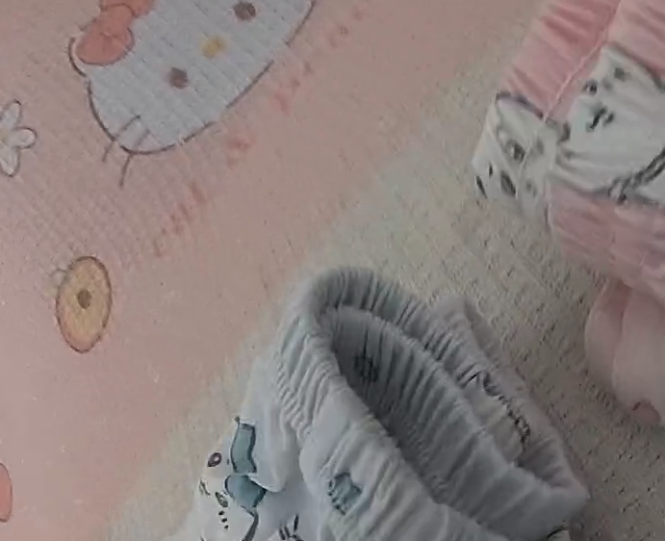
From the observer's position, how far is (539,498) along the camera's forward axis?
10.1 centimetres

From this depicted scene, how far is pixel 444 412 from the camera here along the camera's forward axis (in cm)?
11.1

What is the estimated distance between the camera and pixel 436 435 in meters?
0.11

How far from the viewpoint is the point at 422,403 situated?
114 millimetres

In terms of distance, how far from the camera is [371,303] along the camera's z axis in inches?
5.00

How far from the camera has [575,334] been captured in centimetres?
14.8

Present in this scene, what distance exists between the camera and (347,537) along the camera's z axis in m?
0.10

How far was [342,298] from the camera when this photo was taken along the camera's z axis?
0.411ft

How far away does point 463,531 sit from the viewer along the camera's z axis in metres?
0.09
